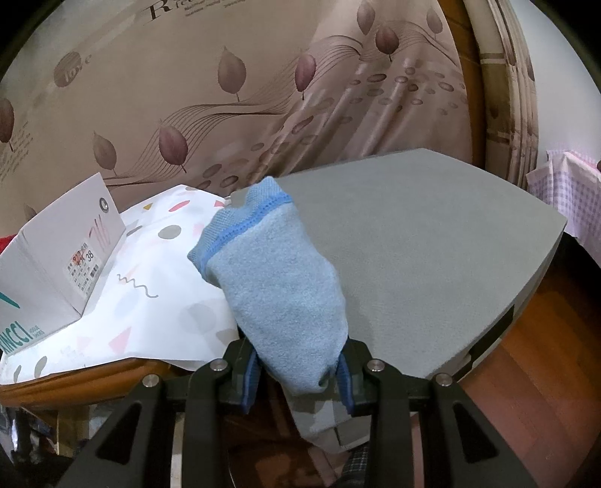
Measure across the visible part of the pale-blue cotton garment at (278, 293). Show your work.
True size: about 4.4 cm
Edge pixels: (237, 323), (326, 260)
Size in pixels = sqrt((326 - 237)^2 + (323 - 260)^2) = 109 px
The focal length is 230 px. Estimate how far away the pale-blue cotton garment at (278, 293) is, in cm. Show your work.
Distance = focal length * true size / size in pixels = 230 * 4.4 / 109 = 9.3 cm
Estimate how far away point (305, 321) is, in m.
0.085
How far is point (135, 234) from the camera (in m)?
0.275
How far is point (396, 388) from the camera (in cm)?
6.1
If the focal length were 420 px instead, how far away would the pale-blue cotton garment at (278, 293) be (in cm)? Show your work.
Distance = focal length * true size / size in pixels = 420 * 4.4 / 109 = 17.0 cm
